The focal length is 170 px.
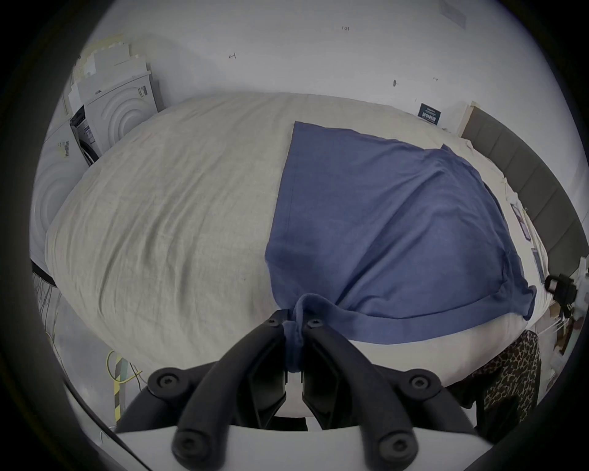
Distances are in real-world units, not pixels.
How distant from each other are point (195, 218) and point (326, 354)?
220mm

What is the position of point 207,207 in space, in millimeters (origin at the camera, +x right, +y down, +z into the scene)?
(-121, -39, 219)

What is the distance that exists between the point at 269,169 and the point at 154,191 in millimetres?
214

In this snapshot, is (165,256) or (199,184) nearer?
(165,256)

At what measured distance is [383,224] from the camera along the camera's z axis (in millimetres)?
211

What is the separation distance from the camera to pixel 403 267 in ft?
0.592

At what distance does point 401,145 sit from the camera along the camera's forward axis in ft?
1.183

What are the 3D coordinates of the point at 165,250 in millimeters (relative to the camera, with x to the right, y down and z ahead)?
(-164, 18, 179)

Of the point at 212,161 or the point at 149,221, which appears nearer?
the point at 149,221

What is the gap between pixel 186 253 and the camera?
0.589 ft

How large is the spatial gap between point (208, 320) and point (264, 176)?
0.214m

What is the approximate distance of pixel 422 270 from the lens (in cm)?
17.9

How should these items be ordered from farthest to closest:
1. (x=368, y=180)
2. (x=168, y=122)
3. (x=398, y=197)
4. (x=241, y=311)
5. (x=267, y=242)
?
(x=168, y=122)
(x=368, y=180)
(x=398, y=197)
(x=267, y=242)
(x=241, y=311)

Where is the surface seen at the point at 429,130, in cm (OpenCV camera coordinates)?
(63.9, -50.3, 56.3)

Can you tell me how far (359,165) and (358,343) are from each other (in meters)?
0.285

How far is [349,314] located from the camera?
14.5 cm

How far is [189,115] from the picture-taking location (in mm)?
492

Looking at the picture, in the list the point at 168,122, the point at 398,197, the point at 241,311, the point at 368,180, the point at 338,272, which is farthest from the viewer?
the point at 168,122

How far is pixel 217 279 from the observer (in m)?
0.167

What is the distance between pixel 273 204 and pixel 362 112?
2.076 feet

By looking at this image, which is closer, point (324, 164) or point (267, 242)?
point (267, 242)

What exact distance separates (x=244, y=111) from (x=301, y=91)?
1.975 ft

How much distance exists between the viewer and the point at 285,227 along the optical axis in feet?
0.679
